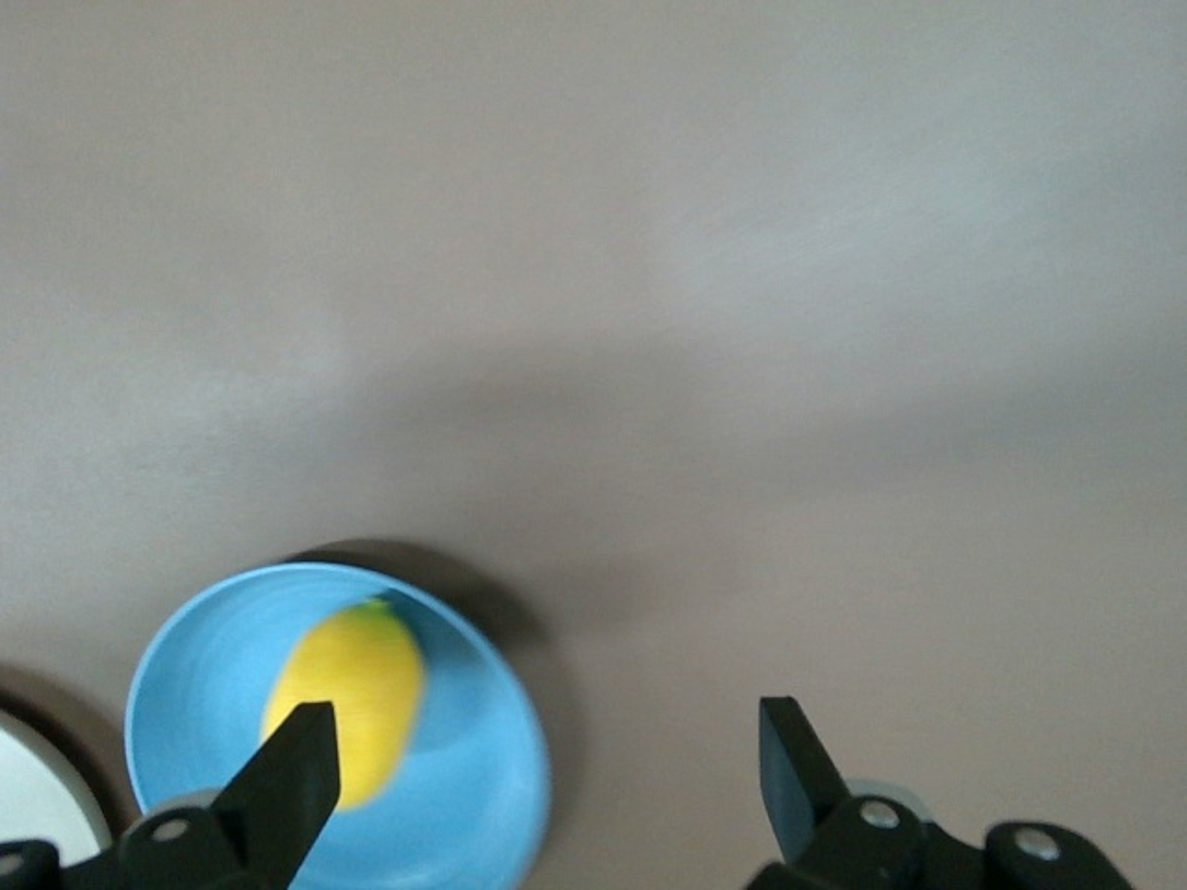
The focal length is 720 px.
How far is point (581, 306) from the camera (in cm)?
31.8
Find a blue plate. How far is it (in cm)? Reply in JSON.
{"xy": [473, 788], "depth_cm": 34.5}
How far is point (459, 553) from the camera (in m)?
0.342
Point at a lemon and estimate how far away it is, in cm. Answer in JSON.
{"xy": [349, 696], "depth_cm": 28.9}
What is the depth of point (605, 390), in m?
0.323
